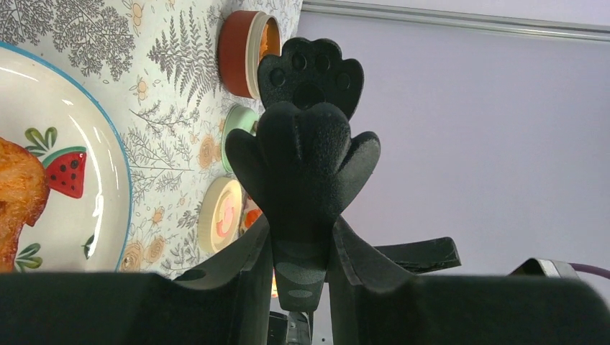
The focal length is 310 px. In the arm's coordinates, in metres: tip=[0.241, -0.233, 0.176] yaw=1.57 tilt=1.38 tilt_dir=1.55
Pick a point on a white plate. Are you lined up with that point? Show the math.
White plate: pixel (56, 121)
Spot straight below the gripper: (49, 172)
Gap right in the image: about 0.033 m
Gap up in the image: about 0.004 m
Image right, in the arm's axes = (cos(yaw), sin(yaw)) = (cos(1.57), sin(1.57)) = (0.001, 1.000)
Image up, in the arm's axes = (-sin(yaw), cos(yaw)) = (-1.000, 0.001)
Move = gap right * image right + gap up * image up = 0.033 * (0.001, 1.000) + 0.004 * (-1.000, 0.001) = (-0.004, 0.033) m
New position = tip + move = (0.241, -0.233) + (-0.004, 0.033) = (0.237, -0.200) m
Distance to move = sqrt((-0.004)^2 + 0.033^2) = 0.033 m
Lined up (within 0.02 m)? 0.033 >= 0.02, so no
